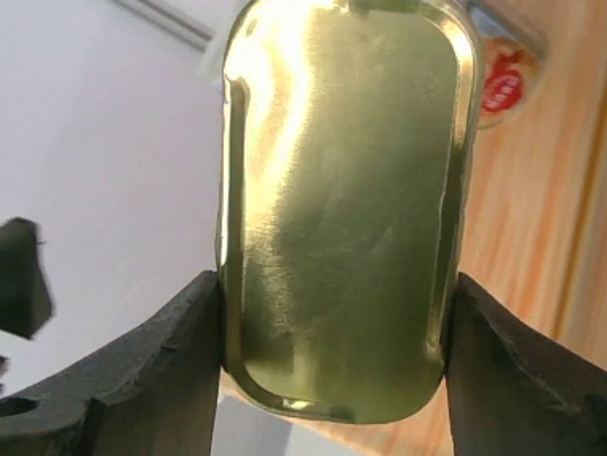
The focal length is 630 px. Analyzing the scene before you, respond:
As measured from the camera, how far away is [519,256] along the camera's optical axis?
269 millimetres

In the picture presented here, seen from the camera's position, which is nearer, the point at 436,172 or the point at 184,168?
the point at 436,172

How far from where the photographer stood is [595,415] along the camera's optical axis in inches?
2.66

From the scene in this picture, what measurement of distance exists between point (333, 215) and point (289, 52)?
0.032 metres

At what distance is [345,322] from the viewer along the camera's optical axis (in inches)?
5.15

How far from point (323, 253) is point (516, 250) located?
17.3 cm

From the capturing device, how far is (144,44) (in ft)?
3.103

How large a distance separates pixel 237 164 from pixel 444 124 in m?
0.041

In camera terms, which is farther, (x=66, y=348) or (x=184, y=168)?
(x=184, y=168)

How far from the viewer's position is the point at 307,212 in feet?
0.407

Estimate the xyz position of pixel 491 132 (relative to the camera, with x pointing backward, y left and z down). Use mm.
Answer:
(-329, -101, -52)

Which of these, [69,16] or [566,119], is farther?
[69,16]

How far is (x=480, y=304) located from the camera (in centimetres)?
11.8

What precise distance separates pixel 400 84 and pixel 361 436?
23.2cm

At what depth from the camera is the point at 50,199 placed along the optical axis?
857 mm

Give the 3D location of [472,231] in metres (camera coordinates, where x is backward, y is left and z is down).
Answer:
(-0.307, -0.084, 0.001)

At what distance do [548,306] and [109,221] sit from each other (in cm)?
75.0

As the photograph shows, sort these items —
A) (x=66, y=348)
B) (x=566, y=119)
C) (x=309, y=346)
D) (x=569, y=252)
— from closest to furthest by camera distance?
(x=309, y=346) → (x=569, y=252) → (x=566, y=119) → (x=66, y=348)

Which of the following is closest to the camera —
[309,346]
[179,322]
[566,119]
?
[179,322]

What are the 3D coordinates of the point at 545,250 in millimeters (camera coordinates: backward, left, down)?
(-257, -102, 9)

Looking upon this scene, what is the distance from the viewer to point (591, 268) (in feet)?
0.811

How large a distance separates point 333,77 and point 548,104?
215 millimetres

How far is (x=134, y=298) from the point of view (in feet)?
2.956
